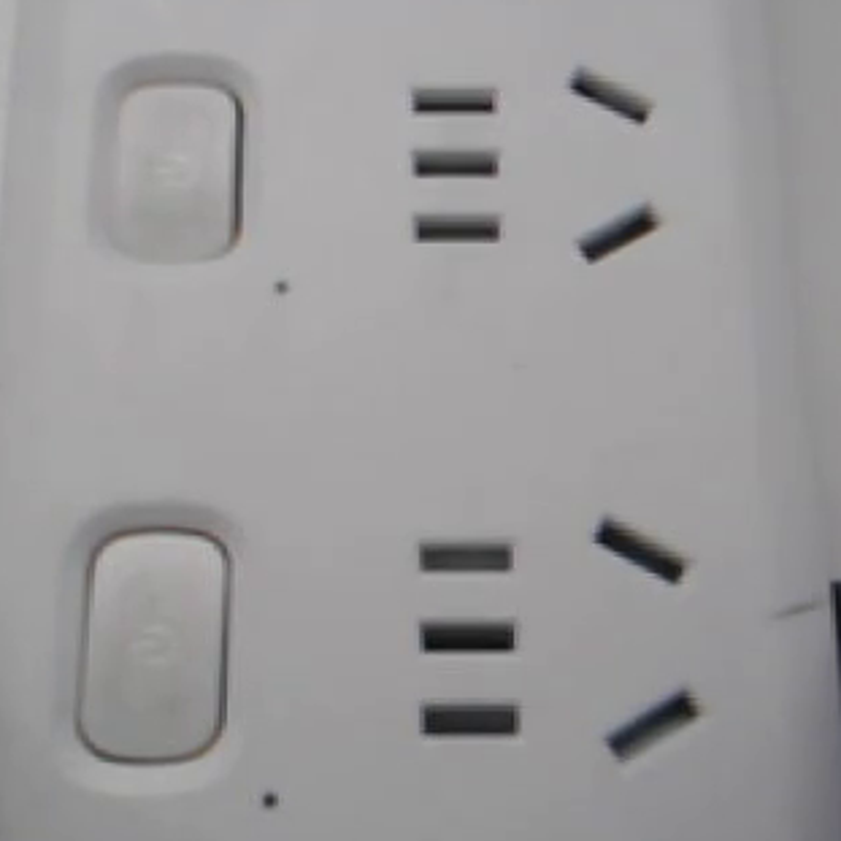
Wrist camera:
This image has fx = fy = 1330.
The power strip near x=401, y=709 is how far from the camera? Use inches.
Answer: 4.1 in.
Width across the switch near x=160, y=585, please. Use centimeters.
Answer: 1.1 cm.
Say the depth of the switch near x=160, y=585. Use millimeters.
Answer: 109 mm.
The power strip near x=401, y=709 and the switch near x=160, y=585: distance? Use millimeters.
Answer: 22 mm.
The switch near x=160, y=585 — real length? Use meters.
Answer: 0.018 m.
